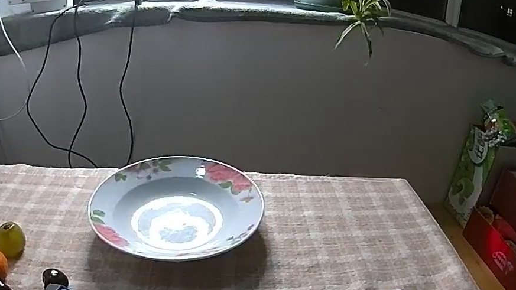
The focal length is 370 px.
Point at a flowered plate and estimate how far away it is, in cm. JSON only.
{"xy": [179, 207], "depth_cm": 40.1}
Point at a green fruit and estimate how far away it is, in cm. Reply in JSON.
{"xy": [9, 236], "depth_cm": 31.7}
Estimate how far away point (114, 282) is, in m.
0.313
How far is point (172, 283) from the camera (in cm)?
31.6
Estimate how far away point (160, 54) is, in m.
0.665
